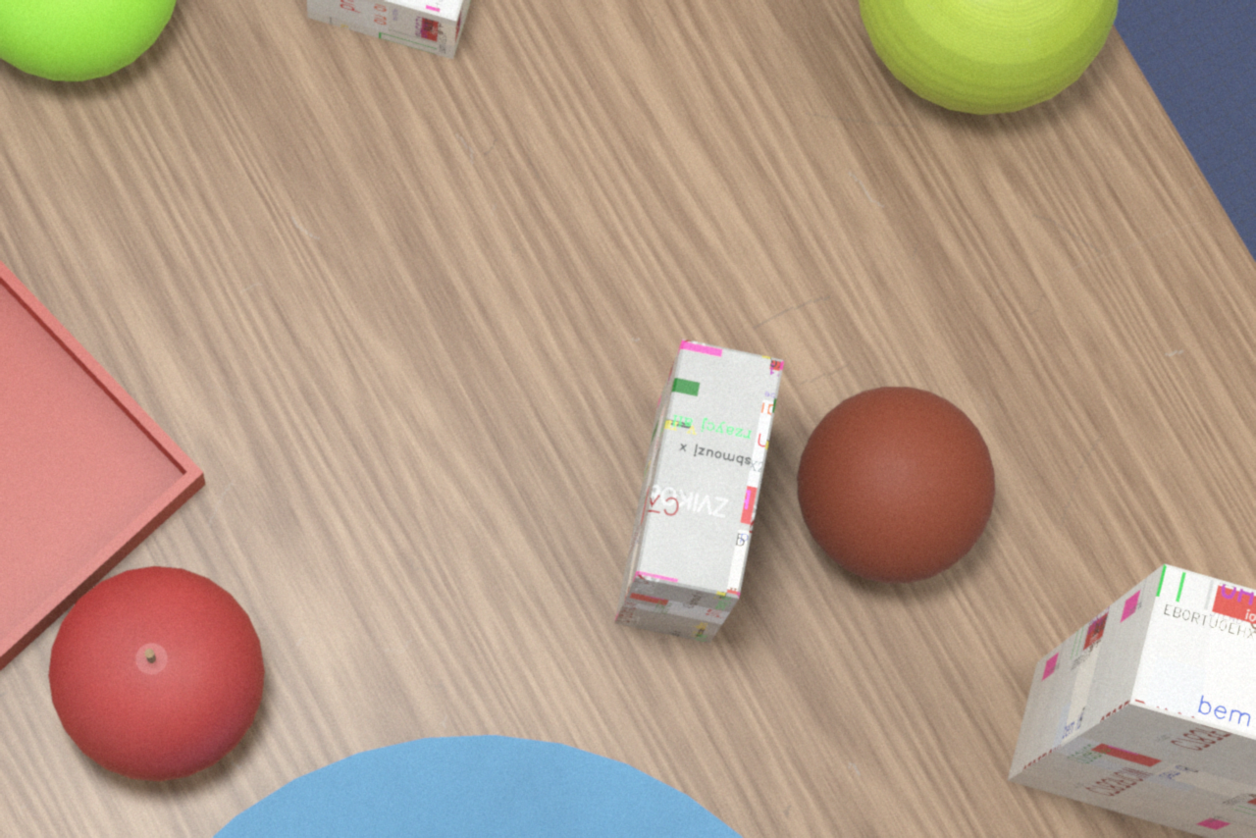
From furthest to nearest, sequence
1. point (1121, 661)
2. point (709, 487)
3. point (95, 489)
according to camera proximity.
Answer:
1. point (95, 489)
2. point (709, 487)
3. point (1121, 661)

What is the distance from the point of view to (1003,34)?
39.16 inches

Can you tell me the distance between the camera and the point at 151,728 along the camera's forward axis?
947mm

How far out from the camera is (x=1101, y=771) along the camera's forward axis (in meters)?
0.955

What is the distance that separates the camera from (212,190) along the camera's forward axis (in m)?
1.033

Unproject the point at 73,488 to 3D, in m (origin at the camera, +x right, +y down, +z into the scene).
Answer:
(-0.160, 0.020, 1.007)

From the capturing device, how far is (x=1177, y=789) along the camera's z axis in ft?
3.114

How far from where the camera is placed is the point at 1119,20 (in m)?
2.024

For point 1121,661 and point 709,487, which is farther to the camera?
point 709,487

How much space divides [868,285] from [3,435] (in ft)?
0.849

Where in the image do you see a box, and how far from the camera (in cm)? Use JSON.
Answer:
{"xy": [699, 492], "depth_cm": 94.2}

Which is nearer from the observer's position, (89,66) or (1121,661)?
(1121,661)

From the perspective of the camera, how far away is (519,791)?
0.985 metres

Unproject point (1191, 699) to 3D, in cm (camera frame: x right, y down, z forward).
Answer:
(13.8, 6.8, 85.2)

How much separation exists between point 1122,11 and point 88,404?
1129 mm

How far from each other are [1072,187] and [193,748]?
0.315m

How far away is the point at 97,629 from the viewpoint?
0.951m

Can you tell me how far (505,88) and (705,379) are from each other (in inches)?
5.65
